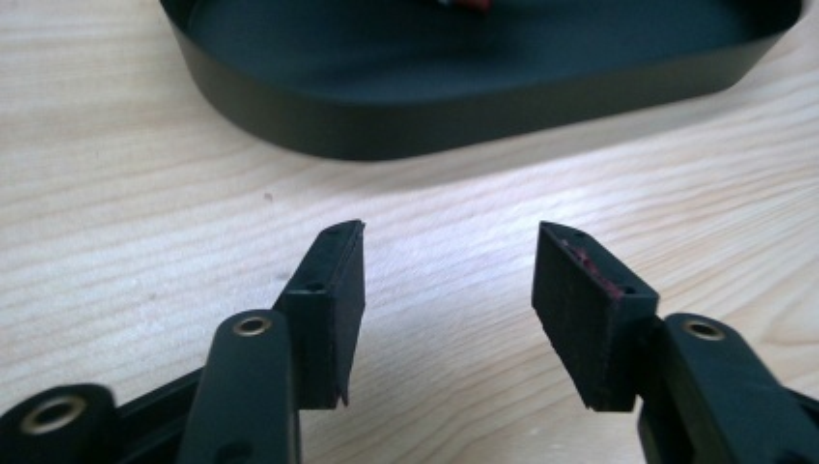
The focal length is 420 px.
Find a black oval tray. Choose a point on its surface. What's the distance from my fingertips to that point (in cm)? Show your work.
Where the fingertips would meet: at (445, 260), depth ≈ 11.4 cm
Black oval tray: at (464, 107), depth ≈ 14.2 cm
Ahead = object depth − fingertip depth = 14.2 − 11.4 = 2.8 cm
Right of the fingertips ≈ 0.9 cm
Down from the fingertips ≈ -5.0 cm
Straight-line distance = √(ahead² + right² + down²) = √(2.8² + 0.9² + (-5.0)²) = 5.8 cm
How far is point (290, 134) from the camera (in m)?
0.15
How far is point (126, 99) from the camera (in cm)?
15.9
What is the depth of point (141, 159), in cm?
14.6
